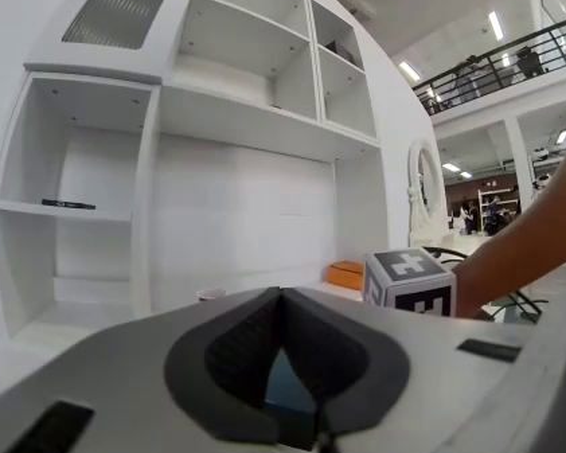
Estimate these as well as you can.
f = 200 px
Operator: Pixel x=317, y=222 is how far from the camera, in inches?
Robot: About 30.5 inches.
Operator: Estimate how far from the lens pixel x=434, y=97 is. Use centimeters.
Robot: About 307.4 centimeters.
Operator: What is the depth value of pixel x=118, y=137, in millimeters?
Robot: About 393 millimeters.
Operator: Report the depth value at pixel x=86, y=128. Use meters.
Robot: About 0.342 meters.
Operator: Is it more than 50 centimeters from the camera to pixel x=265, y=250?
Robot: Yes.
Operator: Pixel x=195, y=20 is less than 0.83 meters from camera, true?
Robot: Yes.
